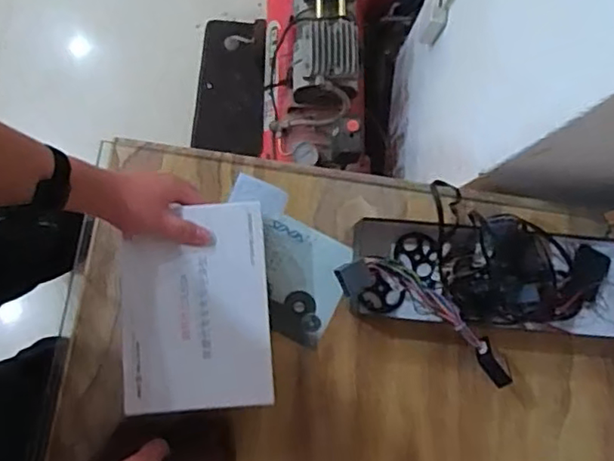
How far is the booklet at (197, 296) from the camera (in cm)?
68.1
